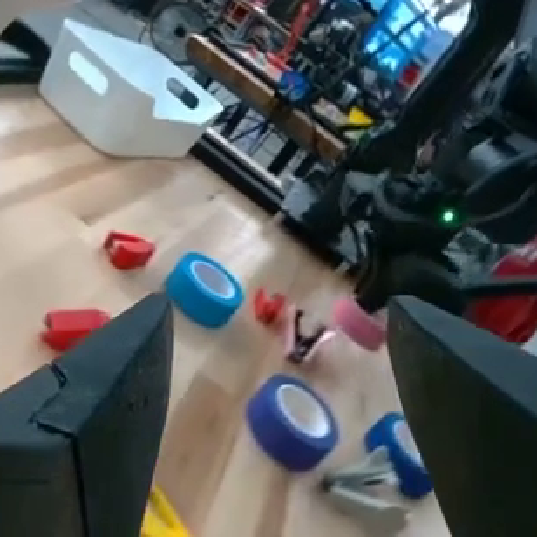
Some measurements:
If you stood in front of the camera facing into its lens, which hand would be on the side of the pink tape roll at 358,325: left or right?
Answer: left
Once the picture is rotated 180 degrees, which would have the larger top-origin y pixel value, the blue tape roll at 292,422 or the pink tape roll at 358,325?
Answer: the pink tape roll
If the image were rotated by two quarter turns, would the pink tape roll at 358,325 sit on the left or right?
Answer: left
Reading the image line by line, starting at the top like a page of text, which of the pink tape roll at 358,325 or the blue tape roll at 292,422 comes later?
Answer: the blue tape roll
